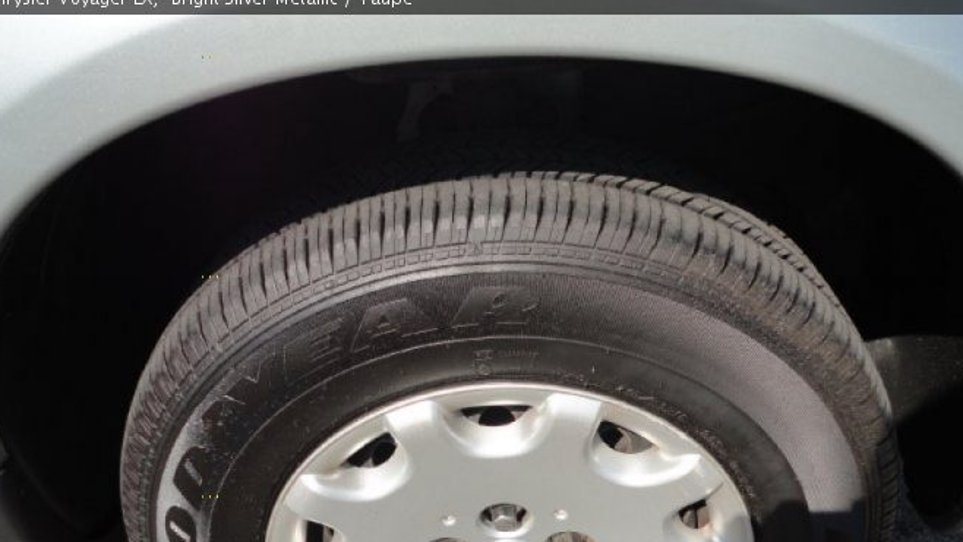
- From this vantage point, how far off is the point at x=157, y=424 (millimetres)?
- Roughly 1384 mm.
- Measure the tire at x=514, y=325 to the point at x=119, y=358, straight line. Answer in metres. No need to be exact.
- They're about 0.46 m apart.
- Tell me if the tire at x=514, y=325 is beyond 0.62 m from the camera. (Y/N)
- Y
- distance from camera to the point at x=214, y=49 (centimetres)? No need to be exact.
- It's about 122 cm away.
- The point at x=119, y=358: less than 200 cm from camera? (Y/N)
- Y
